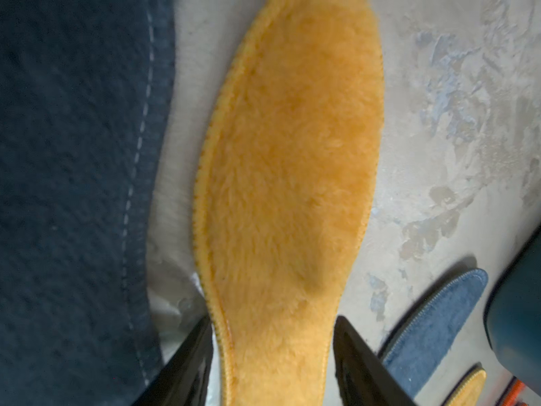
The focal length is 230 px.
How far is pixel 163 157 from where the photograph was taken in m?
0.073

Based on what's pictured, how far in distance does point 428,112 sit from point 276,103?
3.52 inches

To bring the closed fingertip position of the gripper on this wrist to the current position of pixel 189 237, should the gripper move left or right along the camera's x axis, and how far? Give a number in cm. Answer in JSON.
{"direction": "left", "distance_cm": 3.1}

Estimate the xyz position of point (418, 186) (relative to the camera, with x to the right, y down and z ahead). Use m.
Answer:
(0.085, -0.009, 0.128)

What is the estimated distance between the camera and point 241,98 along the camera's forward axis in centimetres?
7.3

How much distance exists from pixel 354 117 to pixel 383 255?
81 mm

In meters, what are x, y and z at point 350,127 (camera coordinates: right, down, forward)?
(0.032, -0.029, 0.091)

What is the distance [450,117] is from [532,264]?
18.5 centimetres

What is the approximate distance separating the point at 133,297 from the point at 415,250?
0.153 m

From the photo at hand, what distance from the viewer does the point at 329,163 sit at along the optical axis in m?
0.091

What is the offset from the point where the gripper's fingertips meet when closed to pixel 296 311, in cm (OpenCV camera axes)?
(1.0, -0.1, 1.0)

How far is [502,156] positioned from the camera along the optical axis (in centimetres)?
15.7

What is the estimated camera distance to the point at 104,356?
77 millimetres

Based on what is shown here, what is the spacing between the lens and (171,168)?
7.4 cm

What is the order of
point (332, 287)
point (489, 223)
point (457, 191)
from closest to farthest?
point (332, 287) < point (457, 191) < point (489, 223)

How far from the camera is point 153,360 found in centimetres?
8.6

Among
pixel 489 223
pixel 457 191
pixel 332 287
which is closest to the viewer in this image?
pixel 332 287

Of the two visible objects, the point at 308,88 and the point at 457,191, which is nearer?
the point at 308,88

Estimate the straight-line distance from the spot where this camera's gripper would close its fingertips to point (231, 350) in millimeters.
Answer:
21

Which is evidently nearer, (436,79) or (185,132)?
(185,132)

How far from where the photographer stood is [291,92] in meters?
0.078

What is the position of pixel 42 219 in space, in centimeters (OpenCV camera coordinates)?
(-5.9, 0.4, 6.0)

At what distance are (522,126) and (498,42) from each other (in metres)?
0.070

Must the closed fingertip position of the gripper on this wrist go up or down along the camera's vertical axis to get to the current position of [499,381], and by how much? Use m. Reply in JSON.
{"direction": "down", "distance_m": 0.181}

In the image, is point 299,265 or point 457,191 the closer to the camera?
point 299,265

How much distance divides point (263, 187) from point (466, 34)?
0.426ft

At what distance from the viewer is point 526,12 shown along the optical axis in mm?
126
